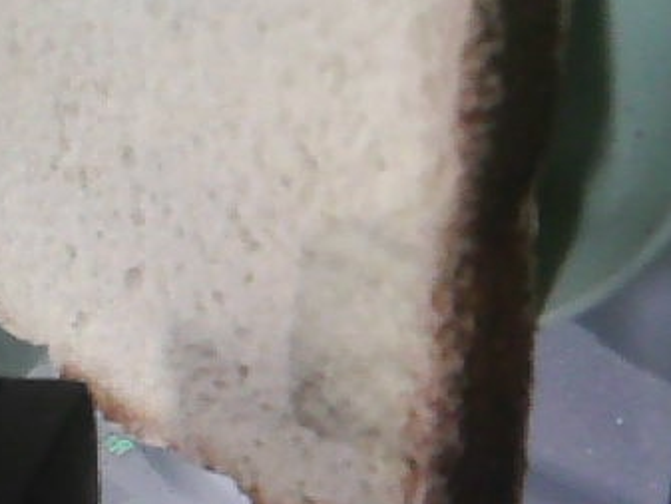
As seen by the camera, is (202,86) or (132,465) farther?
(132,465)

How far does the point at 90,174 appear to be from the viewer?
0.157 m

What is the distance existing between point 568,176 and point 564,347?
0.036 metres

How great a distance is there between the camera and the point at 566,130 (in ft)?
0.413

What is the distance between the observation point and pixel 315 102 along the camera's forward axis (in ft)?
0.376

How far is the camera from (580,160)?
4.96 inches

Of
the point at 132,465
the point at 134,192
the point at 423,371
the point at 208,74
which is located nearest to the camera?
the point at 423,371

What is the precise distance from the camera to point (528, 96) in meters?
0.099

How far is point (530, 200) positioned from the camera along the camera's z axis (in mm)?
105

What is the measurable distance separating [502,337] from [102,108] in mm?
76

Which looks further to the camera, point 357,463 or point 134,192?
point 134,192

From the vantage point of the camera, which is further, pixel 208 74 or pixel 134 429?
pixel 134 429

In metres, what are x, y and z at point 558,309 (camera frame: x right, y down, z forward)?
(0.034, 0.009, 0.146)

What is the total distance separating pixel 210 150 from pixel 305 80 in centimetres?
2.4

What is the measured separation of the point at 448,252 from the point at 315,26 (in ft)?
0.100

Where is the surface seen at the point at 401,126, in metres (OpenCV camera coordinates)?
(0.007, -0.014, 0.105)

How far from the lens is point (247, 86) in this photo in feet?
0.405

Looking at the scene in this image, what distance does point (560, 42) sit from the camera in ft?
0.328

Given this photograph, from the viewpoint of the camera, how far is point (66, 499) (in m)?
0.097

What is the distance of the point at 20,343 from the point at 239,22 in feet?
0.449

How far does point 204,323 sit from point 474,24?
66 millimetres

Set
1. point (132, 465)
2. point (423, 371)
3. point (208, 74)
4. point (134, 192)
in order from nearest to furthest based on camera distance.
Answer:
point (423, 371)
point (208, 74)
point (134, 192)
point (132, 465)

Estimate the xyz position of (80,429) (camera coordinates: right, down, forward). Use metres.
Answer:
(-0.026, 0.018, 0.102)
